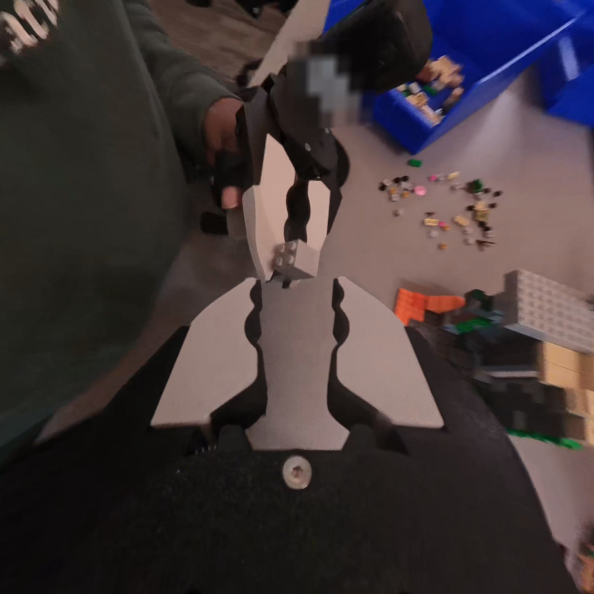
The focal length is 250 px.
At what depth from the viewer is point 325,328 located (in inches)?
10.24

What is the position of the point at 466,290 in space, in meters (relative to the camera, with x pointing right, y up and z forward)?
(0.205, 0.008, 0.301)

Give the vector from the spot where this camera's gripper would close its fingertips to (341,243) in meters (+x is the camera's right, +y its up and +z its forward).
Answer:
(0.052, 0.055, 0.151)

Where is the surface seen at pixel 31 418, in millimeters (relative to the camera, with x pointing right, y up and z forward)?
(-190, -87, 178)

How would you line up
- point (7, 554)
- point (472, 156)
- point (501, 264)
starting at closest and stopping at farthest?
point (7, 554)
point (501, 264)
point (472, 156)

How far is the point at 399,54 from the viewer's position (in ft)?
0.468

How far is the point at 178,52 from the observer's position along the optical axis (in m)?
0.241

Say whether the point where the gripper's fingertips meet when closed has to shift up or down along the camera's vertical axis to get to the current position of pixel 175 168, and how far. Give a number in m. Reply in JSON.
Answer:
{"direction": "up", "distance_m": 0.115}

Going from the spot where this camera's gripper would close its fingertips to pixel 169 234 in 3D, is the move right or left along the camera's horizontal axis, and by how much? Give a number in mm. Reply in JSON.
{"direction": "left", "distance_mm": 123}

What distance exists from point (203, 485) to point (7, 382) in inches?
7.28

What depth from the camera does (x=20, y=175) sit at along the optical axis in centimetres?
13.1

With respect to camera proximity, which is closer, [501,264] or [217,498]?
[217,498]

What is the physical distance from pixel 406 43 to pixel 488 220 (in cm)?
29.0

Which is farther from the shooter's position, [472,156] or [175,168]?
[472,156]

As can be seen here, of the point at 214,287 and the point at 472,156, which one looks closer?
the point at 214,287

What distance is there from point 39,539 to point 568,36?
0.988m

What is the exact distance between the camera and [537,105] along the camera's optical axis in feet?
1.448

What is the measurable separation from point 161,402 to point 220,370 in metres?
0.017

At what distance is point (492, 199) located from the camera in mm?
355

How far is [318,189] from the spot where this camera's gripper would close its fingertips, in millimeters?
86

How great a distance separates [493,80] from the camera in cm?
29.7

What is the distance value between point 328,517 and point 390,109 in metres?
0.419

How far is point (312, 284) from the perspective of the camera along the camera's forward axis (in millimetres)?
273

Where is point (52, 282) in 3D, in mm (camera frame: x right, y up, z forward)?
(-153, 9, 157)

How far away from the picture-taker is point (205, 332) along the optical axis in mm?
90

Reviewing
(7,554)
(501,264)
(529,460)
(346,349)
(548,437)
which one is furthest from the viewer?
(501,264)

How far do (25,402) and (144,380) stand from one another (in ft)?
0.558
